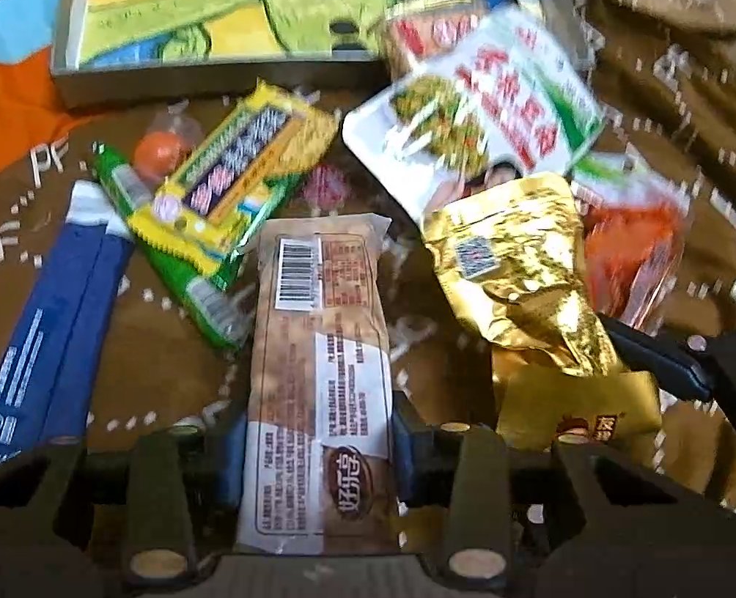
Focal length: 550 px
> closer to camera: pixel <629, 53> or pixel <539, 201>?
Pixel <539, 201>
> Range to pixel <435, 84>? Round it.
27 centimetres
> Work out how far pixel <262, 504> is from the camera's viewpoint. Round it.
12 centimetres
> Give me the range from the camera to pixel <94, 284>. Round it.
22 centimetres
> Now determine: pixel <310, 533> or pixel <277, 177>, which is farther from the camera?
Pixel <277, 177>
